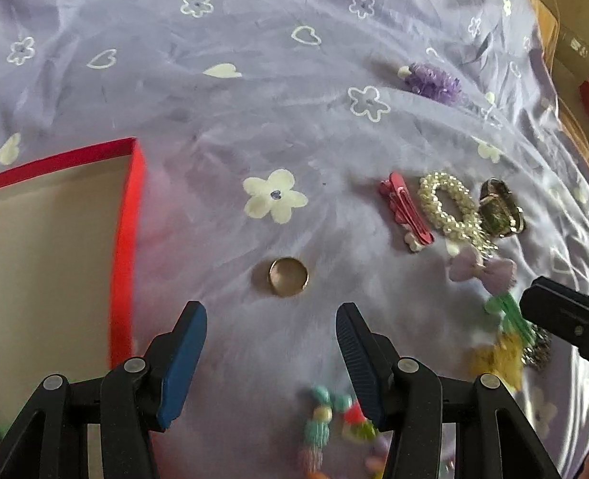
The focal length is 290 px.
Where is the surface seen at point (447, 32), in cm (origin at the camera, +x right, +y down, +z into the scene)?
(28.2, -36.3, 37.6)

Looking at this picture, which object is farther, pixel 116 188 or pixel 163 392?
pixel 116 188

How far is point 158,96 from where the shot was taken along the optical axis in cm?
22.1

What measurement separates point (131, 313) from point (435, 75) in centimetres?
38.1

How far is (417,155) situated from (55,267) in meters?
0.296

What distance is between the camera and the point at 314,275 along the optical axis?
0.171m

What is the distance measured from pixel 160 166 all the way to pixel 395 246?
176 mm

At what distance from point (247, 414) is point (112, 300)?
0.280 ft

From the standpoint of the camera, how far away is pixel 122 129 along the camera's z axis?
20.5 cm

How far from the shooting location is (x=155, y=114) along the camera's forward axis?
214 mm

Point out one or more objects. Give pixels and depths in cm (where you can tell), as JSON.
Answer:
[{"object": "red box", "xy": [127, 225], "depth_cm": 14.7}, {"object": "purple bedspread", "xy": [237, 63], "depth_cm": 25.9}, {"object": "gold ring", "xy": [288, 277]}]

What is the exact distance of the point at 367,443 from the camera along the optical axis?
123 millimetres

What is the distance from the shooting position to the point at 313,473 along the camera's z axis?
10.8cm

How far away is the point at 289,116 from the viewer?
0.757ft

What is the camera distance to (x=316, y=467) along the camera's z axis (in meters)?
0.112

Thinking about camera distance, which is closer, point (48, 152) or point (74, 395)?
point (74, 395)

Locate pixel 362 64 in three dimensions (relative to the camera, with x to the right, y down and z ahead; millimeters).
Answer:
(87, -213, 310)

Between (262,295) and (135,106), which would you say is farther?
(135,106)
